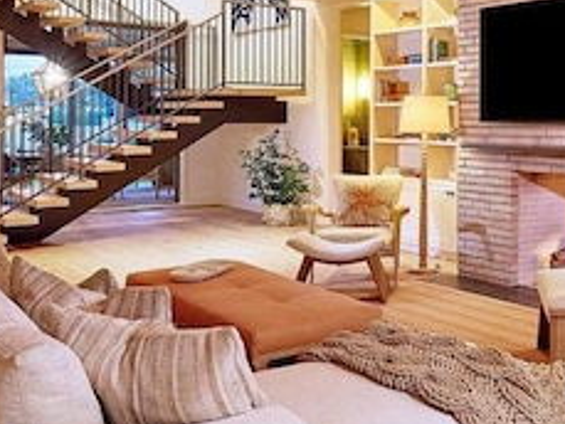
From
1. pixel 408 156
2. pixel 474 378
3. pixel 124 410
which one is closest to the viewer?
pixel 124 410

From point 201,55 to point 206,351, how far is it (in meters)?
8.86

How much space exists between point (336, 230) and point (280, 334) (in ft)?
8.49

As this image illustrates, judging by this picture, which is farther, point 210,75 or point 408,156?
point 210,75

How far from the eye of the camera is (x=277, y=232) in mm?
9317

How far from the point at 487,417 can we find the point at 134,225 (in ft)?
26.9

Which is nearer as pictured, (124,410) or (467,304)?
(124,410)

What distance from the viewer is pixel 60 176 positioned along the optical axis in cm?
932

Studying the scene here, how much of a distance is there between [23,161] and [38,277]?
291 inches

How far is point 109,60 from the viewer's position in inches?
382

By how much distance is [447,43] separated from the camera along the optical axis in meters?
7.26

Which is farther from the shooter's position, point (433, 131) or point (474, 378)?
point (433, 131)

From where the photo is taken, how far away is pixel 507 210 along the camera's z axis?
6085 mm

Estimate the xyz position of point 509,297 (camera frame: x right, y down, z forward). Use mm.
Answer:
(1687, 632, 5725)

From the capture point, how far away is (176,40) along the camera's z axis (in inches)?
408

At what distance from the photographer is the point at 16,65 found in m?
13.1

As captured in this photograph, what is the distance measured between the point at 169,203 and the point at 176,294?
859 centimetres

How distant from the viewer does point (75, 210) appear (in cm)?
884

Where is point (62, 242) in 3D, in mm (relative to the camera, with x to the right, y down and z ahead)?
(-2213, 274, 8972)

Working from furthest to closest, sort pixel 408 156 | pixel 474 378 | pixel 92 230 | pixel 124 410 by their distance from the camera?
1. pixel 92 230
2. pixel 408 156
3. pixel 474 378
4. pixel 124 410

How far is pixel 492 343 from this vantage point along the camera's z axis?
4519mm

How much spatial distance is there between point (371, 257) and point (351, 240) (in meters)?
0.20

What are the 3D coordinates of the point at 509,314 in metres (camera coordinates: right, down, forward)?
(1.54, 0.69, 5.22)
